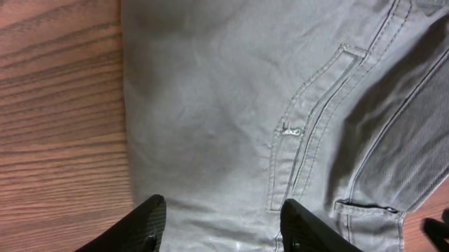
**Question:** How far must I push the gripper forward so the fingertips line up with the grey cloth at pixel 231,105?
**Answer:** 105 mm

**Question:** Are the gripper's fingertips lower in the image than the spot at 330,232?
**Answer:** no

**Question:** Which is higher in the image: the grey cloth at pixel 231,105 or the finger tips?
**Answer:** the grey cloth at pixel 231,105

